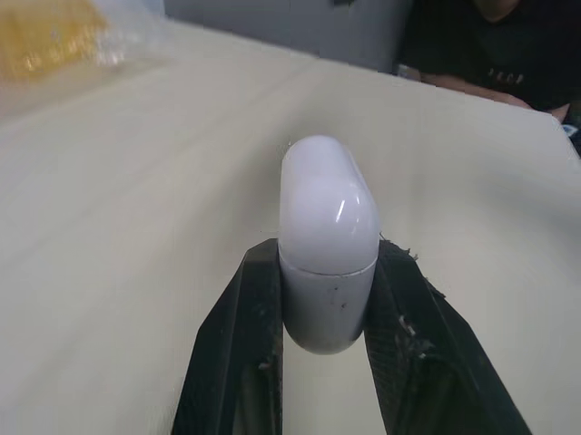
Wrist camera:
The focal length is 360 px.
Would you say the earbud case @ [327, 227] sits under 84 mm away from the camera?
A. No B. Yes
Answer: B
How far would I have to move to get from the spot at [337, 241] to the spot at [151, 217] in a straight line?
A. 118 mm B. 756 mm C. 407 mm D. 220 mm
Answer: D
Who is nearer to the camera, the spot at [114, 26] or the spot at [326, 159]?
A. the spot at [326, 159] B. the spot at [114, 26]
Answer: A
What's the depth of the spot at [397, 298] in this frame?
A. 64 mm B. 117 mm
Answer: A
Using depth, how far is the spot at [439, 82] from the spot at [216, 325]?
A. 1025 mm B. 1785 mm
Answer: A
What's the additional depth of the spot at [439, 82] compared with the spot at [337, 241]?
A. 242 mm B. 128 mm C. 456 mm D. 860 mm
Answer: D
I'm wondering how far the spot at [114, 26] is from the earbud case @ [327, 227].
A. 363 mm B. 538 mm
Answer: B
